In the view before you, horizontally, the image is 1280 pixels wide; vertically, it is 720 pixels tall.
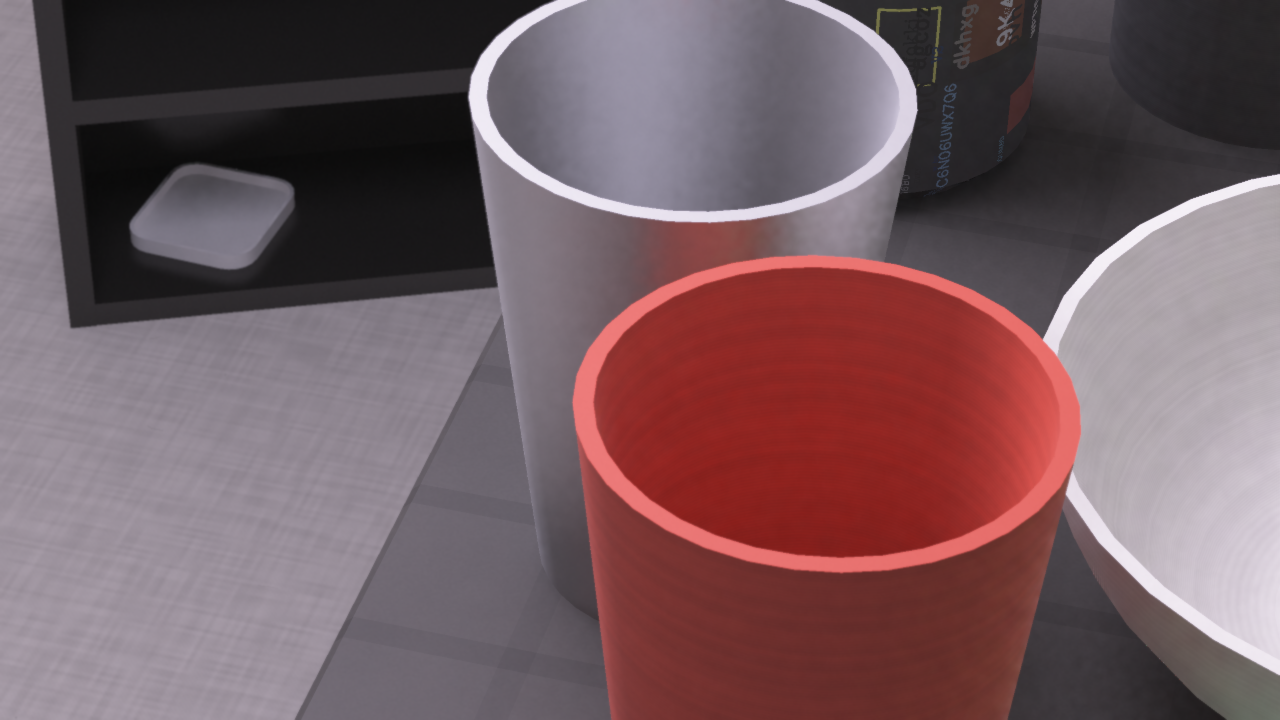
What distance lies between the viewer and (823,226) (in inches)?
20.99

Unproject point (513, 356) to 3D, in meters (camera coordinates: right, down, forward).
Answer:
(-0.023, -0.001, 0.576)

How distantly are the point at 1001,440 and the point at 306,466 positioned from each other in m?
1.53

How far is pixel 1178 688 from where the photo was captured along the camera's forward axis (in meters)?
0.59

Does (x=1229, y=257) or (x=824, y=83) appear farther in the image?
(x=1229, y=257)

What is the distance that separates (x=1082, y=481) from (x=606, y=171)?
10.5 cm

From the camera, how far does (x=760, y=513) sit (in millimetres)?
520

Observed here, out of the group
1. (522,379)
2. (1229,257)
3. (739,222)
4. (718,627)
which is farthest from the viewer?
(1229,257)

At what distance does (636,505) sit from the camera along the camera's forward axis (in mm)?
451

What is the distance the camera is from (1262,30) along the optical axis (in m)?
0.71

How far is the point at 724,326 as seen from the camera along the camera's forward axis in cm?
49.9

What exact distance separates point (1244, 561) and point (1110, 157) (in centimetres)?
14.5

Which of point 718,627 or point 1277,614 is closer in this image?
point 718,627

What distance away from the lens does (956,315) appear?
1.617 feet

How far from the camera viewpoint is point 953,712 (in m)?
0.47

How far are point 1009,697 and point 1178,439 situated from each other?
14.2cm

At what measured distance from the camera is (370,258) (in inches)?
84.40

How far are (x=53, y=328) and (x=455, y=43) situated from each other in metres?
0.33

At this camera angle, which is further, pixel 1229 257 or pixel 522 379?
pixel 1229 257

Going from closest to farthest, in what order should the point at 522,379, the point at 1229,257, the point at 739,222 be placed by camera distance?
1. the point at 739,222
2. the point at 522,379
3. the point at 1229,257

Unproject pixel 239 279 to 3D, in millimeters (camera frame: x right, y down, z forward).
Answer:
(-266, -54, 2123)

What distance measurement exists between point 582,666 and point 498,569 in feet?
0.10

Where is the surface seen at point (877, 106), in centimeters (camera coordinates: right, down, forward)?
(4.2, -4.5, 56.8)
